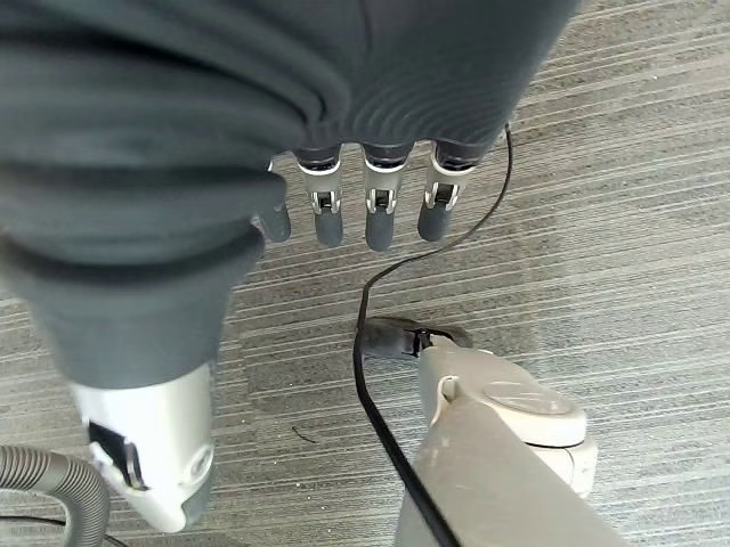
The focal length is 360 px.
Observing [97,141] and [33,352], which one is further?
[33,352]

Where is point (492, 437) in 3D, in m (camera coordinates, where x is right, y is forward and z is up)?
(0.087, 0.215, -0.087)

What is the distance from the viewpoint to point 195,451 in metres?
0.07

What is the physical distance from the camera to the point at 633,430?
21.03 inches

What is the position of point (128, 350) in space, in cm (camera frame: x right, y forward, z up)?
(-3.3, 5.5, -0.9)

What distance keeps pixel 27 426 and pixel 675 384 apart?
110.6cm

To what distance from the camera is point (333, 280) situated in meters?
0.59

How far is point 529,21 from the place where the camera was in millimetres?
60

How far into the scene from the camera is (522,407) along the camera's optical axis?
0.890 feet

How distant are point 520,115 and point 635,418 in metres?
0.49

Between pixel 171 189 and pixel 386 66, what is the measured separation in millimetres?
44

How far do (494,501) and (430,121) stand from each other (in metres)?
0.16

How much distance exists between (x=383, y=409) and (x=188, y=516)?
21.15 inches

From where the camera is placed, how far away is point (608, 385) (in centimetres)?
53.9

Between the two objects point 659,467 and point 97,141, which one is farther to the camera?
point 659,467

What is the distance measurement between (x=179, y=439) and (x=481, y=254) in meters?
0.56

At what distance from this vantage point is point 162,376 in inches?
2.39

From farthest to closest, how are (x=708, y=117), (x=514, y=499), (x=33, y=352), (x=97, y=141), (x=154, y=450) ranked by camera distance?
(x=33, y=352)
(x=708, y=117)
(x=514, y=499)
(x=154, y=450)
(x=97, y=141)

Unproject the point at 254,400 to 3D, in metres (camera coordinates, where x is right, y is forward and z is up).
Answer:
(-0.160, 0.618, -0.188)

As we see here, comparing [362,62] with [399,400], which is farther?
[399,400]

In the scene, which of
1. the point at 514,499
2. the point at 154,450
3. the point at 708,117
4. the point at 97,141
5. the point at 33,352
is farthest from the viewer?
the point at 33,352

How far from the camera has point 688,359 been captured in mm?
521

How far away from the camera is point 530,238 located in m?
0.55
